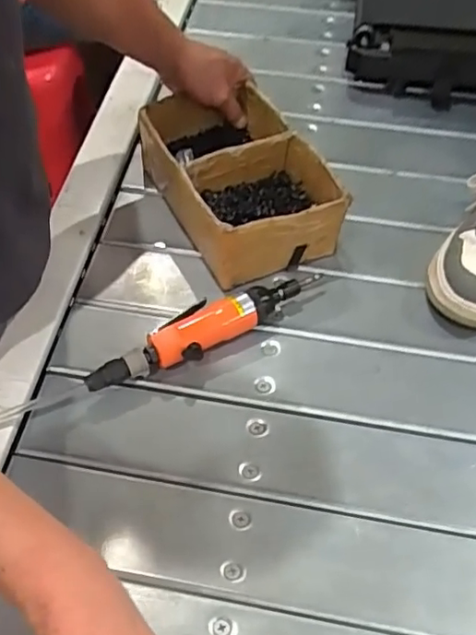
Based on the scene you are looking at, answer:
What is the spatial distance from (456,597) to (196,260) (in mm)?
476

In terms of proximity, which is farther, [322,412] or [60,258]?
[60,258]

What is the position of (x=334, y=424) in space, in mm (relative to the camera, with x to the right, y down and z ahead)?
(96, 113, 575)

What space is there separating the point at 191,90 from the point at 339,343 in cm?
39.3

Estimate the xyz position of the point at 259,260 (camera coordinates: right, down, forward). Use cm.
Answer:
(2.1, -5.4, 67.7)

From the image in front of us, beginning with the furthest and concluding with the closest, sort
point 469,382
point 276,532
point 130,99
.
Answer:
point 130,99 → point 469,382 → point 276,532

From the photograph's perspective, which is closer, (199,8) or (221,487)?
(221,487)

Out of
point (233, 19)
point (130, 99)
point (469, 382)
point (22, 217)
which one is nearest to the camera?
point (22, 217)

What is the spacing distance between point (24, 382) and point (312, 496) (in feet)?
1.043

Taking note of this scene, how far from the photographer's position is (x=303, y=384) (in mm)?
604

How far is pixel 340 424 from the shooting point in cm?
57.7

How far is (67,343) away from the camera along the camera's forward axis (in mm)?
628

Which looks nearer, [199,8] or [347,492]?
[347,492]

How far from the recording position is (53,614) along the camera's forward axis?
0.683 feet

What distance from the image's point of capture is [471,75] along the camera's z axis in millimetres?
987

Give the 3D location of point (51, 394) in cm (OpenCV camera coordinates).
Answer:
(-19.3, 8.3, 57.3)

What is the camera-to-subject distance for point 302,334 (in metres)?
0.655

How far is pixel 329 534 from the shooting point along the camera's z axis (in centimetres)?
49.4

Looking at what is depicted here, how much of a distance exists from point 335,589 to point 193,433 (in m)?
0.199

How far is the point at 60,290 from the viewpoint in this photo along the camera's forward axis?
675mm

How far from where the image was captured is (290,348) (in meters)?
0.640

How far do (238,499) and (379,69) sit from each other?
2.421 ft

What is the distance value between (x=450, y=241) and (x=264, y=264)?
0.697ft
